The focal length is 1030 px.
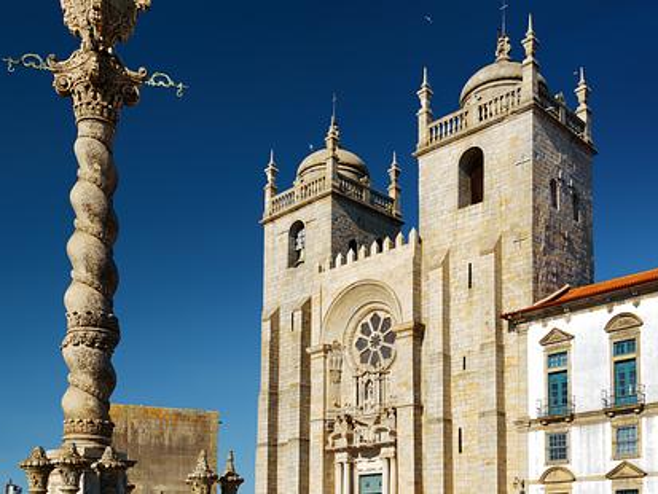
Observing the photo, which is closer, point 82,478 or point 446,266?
point 82,478

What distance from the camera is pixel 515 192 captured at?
37951mm

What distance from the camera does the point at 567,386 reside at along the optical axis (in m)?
33.8

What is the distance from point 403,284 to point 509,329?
20.0 ft

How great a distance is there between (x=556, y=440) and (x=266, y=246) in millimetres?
19764

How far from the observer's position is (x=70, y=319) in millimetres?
16902

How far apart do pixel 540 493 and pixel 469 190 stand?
510 inches

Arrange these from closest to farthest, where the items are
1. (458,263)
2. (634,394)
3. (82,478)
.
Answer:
(82,478) → (634,394) → (458,263)

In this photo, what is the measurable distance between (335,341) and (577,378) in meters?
13.2

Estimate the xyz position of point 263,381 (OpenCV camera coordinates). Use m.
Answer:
(-2.92, 6.02, 46.13)

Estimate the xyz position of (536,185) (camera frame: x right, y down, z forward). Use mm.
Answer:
(7632, -2260, 37713)

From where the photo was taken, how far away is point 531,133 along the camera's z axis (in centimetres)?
3784

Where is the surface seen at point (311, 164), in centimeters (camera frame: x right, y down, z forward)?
(-83, -390, 4892)

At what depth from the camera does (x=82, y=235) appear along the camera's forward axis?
56.7 feet

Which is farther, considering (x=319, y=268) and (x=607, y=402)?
(x=319, y=268)

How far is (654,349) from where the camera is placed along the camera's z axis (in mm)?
31474

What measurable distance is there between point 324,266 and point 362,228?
3.38 m

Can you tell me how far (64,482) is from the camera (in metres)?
15.8

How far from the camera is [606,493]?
3190 centimetres

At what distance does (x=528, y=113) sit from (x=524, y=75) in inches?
62.4

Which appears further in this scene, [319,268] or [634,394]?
[319,268]

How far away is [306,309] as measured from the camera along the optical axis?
46.0m

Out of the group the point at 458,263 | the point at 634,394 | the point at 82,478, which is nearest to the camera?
the point at 82,478
